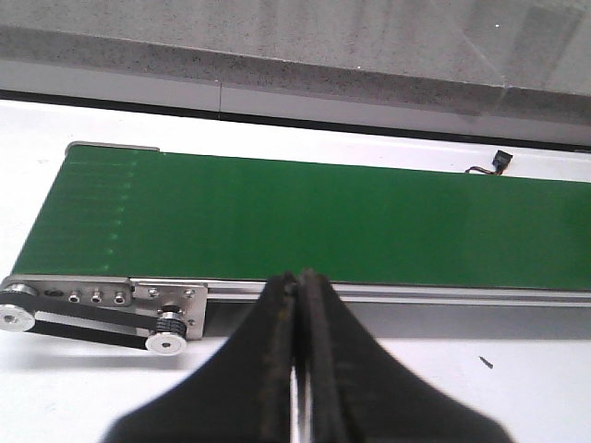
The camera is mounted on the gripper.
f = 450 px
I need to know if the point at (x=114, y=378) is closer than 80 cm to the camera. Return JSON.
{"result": true}
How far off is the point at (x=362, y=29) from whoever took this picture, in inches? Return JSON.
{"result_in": 26.9}
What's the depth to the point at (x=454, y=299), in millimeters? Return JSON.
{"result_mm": 366}
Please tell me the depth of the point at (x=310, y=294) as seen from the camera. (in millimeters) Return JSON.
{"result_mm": 96}
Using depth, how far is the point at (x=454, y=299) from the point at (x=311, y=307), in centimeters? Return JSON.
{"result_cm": 30.8}
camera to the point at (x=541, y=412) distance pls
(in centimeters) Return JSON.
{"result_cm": 36.6}
